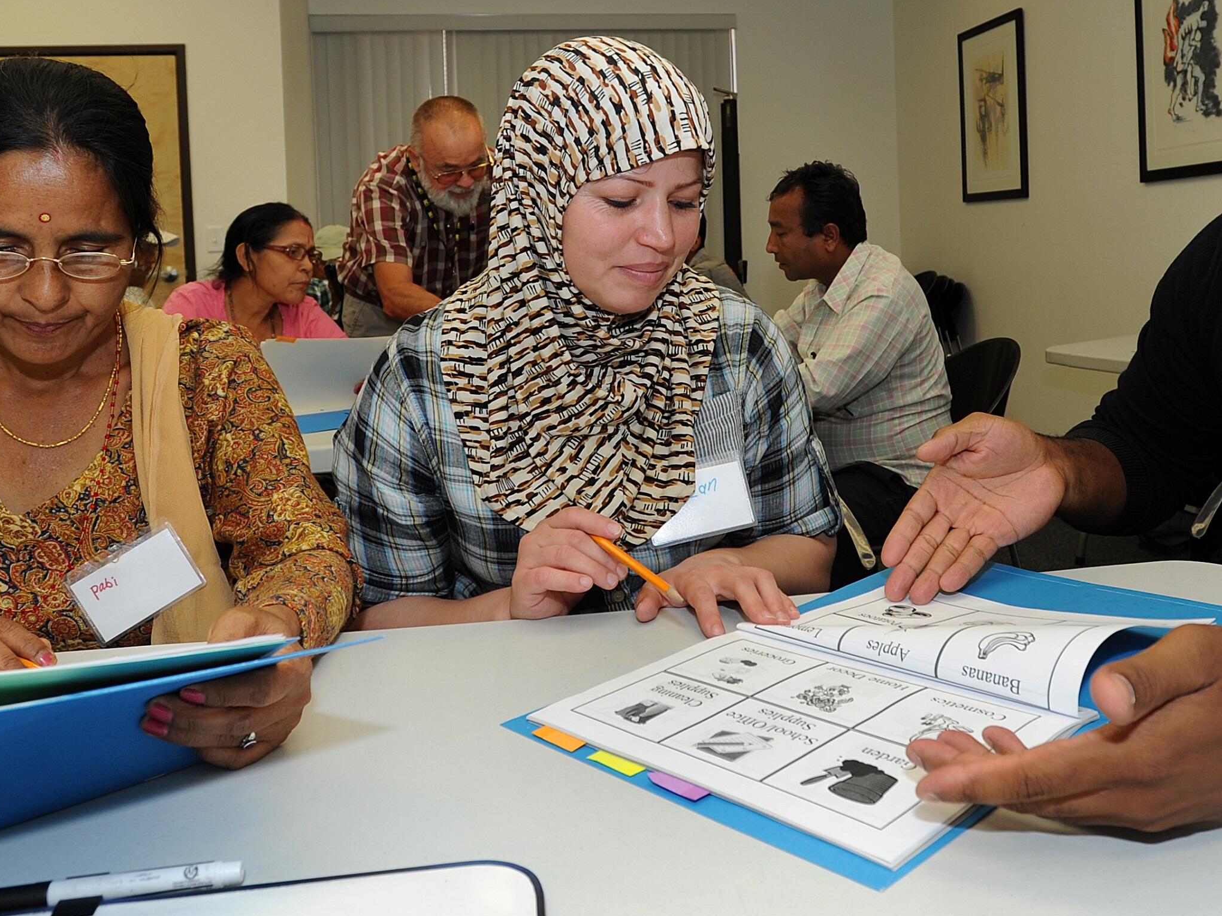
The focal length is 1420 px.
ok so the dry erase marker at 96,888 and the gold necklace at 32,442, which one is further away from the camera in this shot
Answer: The gold necklace.
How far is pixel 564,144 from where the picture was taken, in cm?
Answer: 106.9 centimetres.
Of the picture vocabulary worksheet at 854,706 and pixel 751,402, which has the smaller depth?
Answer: The picture vocabulary worksheet at 854,706.
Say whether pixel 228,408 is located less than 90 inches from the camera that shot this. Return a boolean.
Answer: True
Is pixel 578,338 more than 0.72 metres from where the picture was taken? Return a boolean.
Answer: True
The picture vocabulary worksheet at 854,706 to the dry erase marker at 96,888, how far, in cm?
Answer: 35.0 centimetres.
